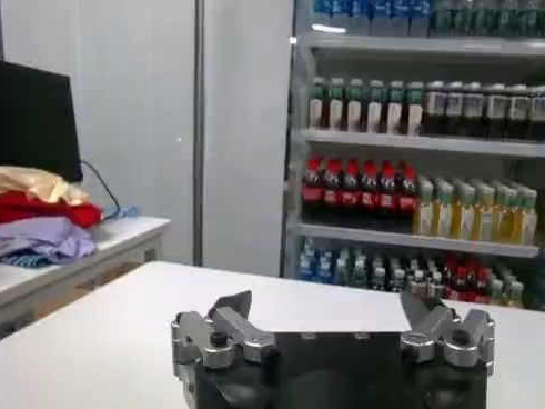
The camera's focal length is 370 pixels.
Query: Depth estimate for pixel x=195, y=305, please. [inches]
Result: 23.6in
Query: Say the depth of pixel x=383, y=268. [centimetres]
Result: 138.5cm
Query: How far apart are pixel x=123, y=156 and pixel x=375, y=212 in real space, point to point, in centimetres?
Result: 157.0cm
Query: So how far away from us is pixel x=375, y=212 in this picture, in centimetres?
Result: 138.6cm
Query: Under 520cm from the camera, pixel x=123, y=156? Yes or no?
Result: Yes
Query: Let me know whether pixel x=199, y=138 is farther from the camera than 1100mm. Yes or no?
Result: Yes
